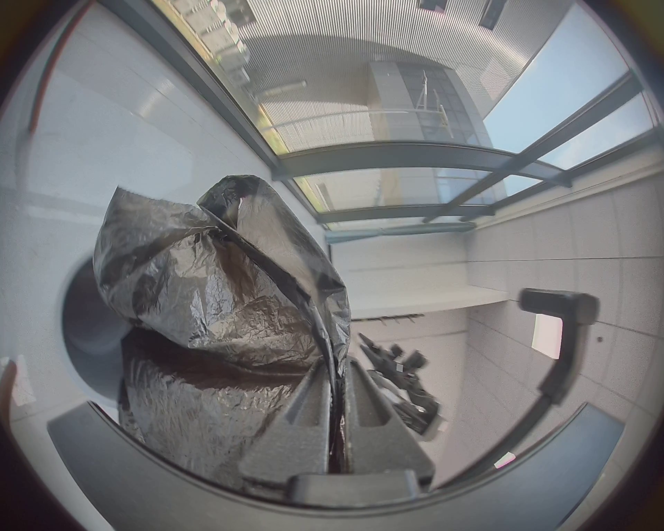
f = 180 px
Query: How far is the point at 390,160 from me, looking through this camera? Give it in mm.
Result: around 1029 millimeters
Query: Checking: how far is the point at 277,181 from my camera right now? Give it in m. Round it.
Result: around 1.15 meters
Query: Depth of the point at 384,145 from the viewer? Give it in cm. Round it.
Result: around 102 centimeters
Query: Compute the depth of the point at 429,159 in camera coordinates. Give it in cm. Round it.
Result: around 99 centimeters
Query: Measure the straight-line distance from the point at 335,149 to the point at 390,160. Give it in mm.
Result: around 363 millimeters
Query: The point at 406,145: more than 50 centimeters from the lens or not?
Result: yes
